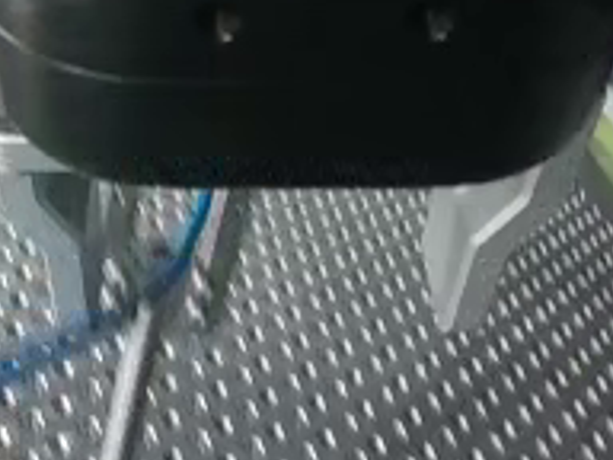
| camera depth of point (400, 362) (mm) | 421 |
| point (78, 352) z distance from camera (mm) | 365 |
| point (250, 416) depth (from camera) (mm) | 365 |
